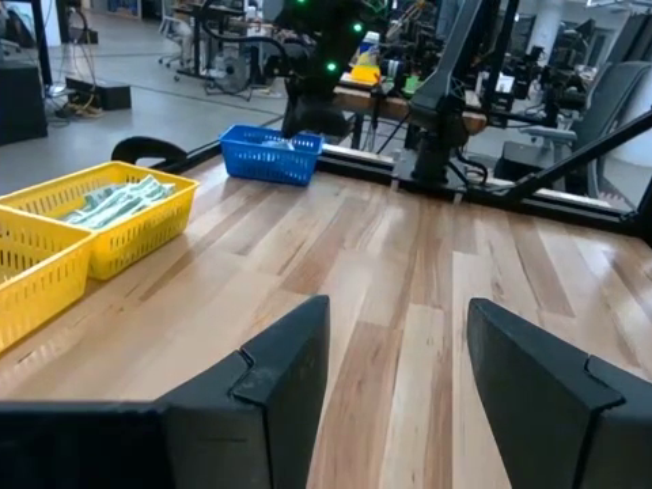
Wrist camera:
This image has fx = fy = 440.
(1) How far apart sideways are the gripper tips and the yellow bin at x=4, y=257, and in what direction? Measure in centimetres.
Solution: 32.0 centimetres to the left
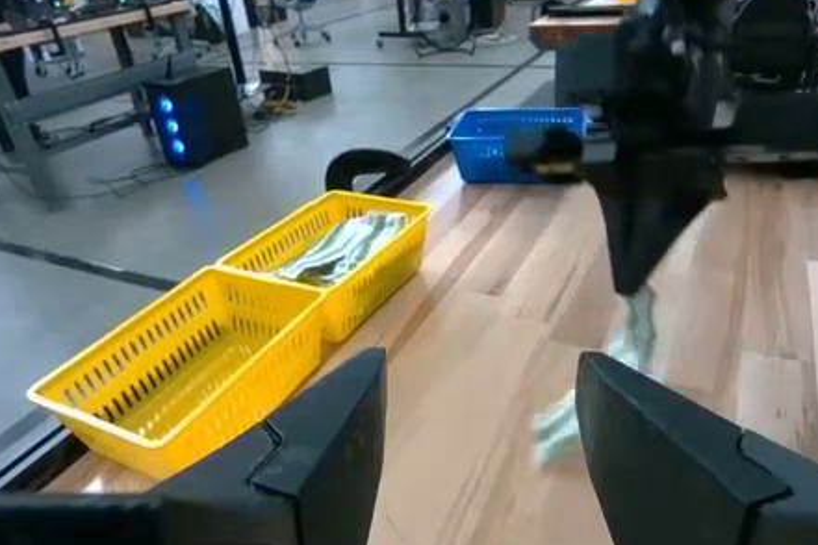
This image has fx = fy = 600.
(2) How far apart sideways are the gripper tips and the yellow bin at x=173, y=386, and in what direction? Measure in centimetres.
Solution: 19.5 centimetres to the left
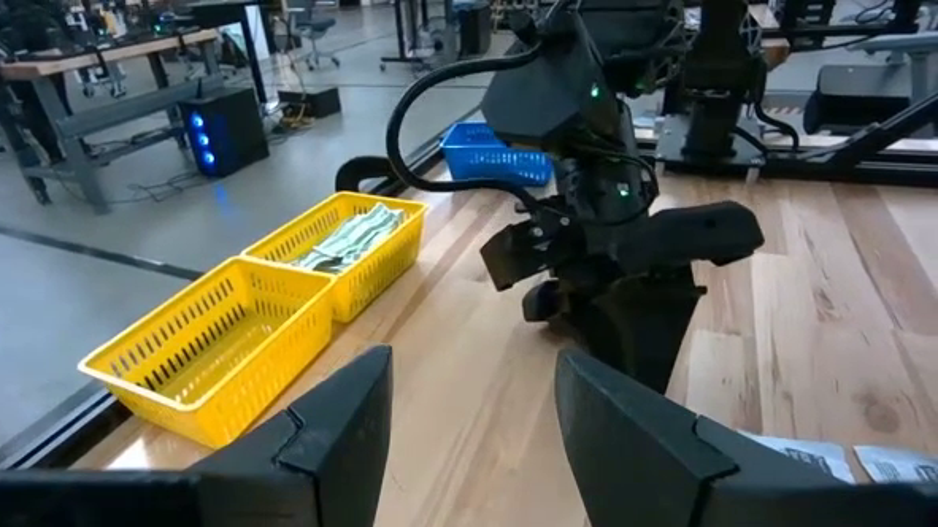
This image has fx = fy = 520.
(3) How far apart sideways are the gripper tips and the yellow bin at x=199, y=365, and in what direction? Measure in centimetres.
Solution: 20.0 centimetres to the left
